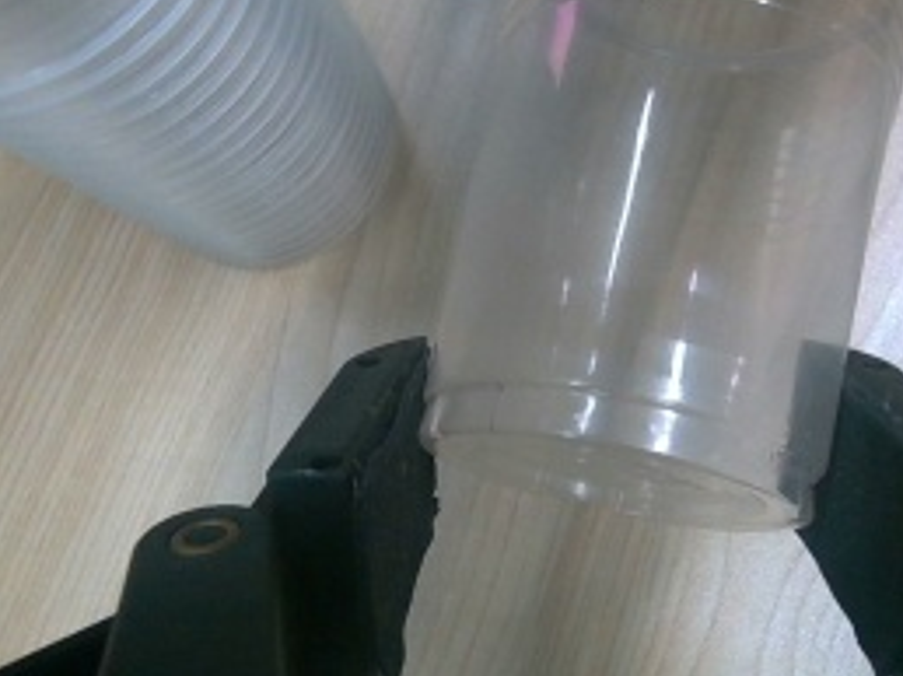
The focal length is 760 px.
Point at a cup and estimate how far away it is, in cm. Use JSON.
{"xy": [694, 82], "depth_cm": 8.0}
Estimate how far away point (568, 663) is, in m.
0.178
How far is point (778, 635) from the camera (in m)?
0.174
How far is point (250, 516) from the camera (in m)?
0.073
